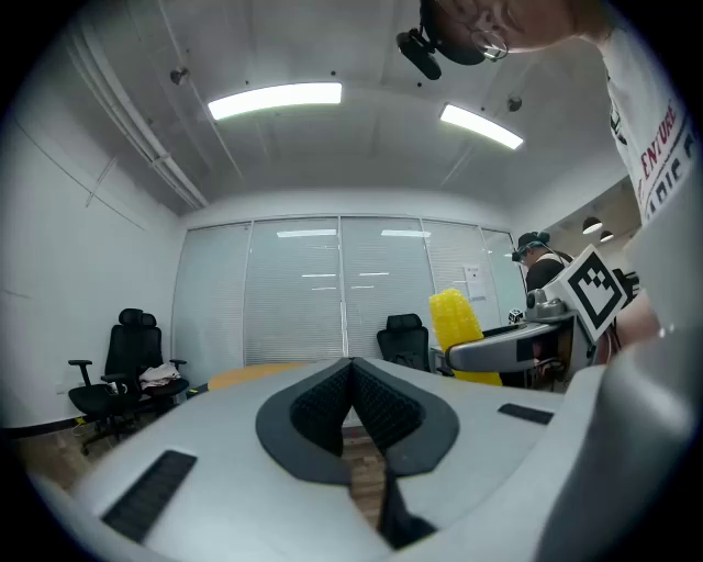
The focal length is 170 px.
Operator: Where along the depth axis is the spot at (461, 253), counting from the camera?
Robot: 2.02 m.
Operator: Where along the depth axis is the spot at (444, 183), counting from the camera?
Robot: 2.22 m.
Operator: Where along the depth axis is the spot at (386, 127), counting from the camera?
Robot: 1.87 m.
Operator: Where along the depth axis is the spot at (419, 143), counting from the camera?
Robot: 2.04 m.
